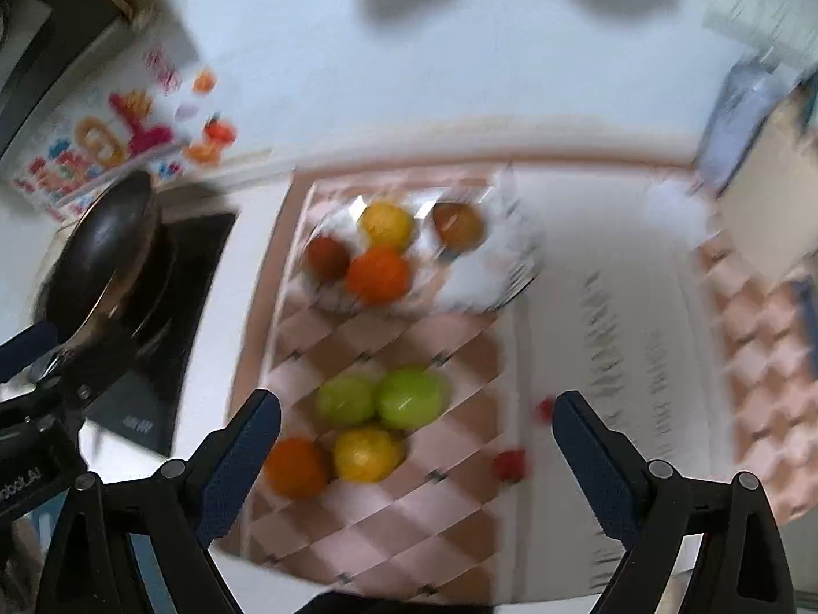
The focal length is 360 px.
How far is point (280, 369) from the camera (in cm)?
39.2
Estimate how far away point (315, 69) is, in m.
0.389
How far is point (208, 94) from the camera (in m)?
0.404
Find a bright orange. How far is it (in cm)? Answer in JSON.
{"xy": [380, 275], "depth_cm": 36.3}
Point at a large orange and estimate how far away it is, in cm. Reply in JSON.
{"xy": [293, 469], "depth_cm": 29.0}
